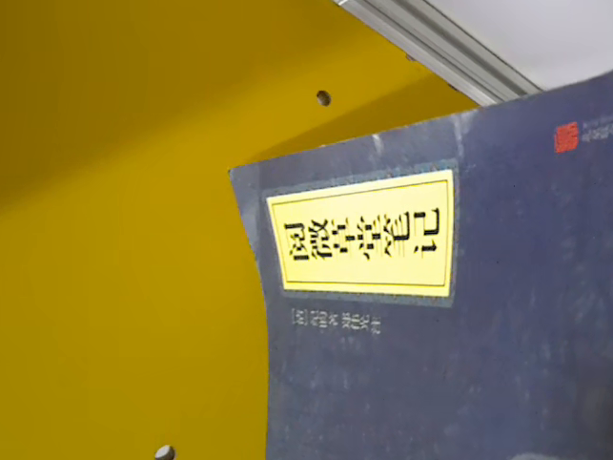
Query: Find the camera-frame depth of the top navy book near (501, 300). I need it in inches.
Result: About 5.3in
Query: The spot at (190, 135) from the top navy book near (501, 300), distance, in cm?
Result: About 14.5cm
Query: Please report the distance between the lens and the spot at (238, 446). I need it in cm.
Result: About 24.5cm
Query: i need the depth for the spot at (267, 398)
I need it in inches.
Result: About 9.8in
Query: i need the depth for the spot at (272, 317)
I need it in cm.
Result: About 24.5cm
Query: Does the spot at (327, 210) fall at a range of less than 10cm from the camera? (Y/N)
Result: N
